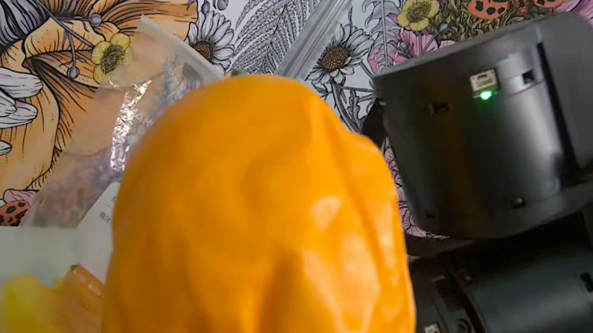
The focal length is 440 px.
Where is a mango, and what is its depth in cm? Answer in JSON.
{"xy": [252, 313], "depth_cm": 7.0}
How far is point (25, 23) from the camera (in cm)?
45.4
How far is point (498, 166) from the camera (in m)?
0.14
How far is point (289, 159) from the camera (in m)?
0.08
